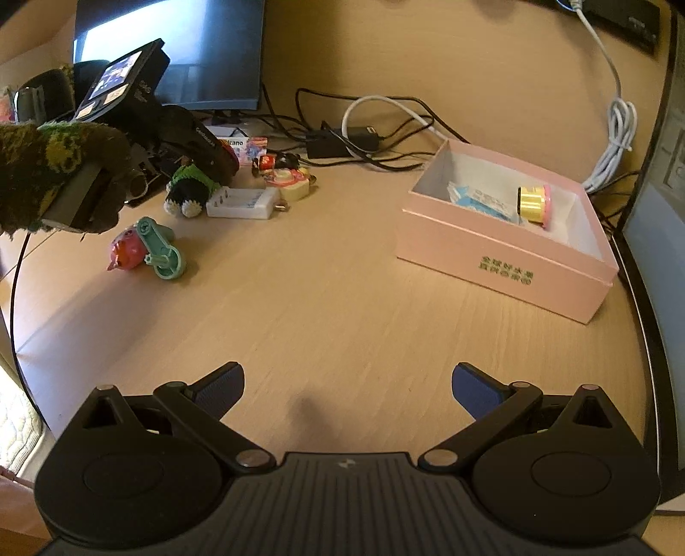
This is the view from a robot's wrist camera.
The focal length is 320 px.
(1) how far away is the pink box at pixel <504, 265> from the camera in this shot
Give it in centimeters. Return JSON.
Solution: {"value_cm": 24.5}
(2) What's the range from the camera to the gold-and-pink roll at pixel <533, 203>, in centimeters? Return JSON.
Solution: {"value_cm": 33.2}
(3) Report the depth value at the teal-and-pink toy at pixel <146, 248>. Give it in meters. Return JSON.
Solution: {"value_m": 0.271}
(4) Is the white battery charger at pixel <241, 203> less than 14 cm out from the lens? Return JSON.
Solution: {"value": false}
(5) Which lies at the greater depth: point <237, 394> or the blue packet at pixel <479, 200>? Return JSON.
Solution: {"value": "blue packet at pixel <479, 200>"}
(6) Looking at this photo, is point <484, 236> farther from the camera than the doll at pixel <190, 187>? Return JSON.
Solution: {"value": false}
